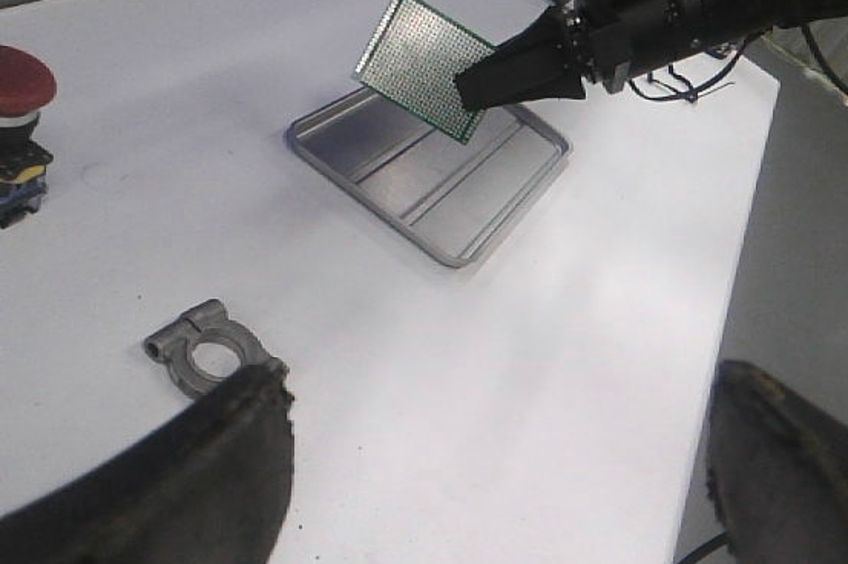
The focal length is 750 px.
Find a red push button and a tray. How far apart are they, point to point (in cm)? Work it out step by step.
Red push button: pixel (28, 85), depth ≈ 30.5 cm
Tray: pixel (451, 195), depth ≈ 52.4 cm
Difference across the image ≈ 16.1 cm
Depth difference = 52.4 - 30.5 = 21.9 cm
Distance = √(difference across the image² + depth difference²) = √(16.1² + 21.9²) = 27.2 cm
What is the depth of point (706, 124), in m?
0.880
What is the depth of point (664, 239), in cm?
63.8
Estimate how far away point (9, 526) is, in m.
0.069
